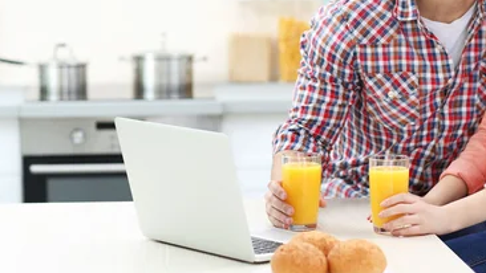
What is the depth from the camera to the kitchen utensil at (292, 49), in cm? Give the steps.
Edge pixels: (293, 17), (287, 82)
Real size parallel to the image plane ≈ 22.7 cm
Size in the image = sqrt((293 - 287)^2 + (82 - 17)^2) = 65 px
Focal length ≈ 1140 px
Depth = focal length * real size / size in the image = 1140 * 22.7 / 65 = 398.1 cm
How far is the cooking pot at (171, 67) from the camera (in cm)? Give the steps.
Edge pixels: (130, 58), (206, 58)
Real size parallel to the image plane ≈ 24.6 cm
Size in the image = 206 - 130 = 76 px
Depth = focal length * real size / size in the image = 1140 * 24.6 / 76 = 369.0 cm
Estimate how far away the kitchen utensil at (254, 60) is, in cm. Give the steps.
Edge pixels: (251, 33), (251, 82)
Real size parallel to the image plane ≈ 17.3 cm
Size in the image = 82 - 33 = 49 px
Depth = focal length * real size / size in the image = 1140 * 17.3 / 49 = 402.5 cm
